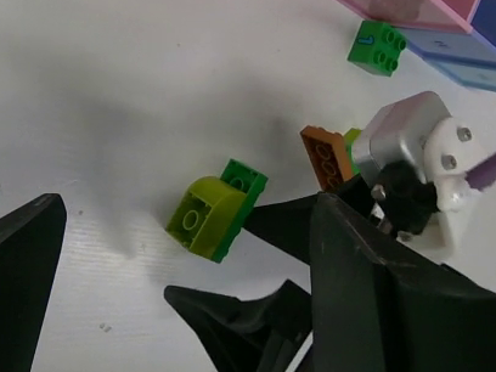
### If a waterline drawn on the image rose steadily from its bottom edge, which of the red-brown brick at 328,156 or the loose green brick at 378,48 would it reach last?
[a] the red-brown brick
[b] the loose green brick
[b]

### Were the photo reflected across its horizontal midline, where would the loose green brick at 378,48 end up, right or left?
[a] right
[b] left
[a]

